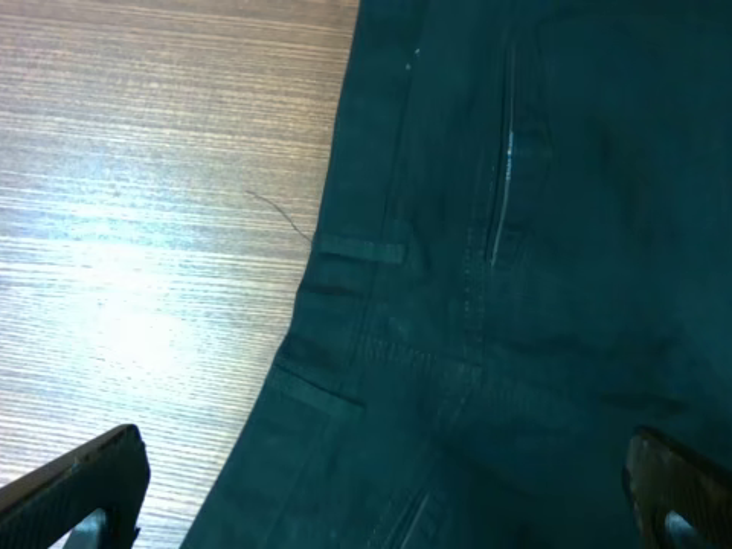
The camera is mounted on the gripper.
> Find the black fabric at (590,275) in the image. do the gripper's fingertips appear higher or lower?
In the image, the gripper's fingertips appear lower than the black fabric at (590,275).
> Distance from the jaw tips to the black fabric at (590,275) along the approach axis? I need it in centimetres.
16.6 cm or so.
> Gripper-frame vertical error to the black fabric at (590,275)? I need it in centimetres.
Move the gripper 4.3 cm down.
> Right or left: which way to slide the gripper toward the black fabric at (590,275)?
Right, that's it.
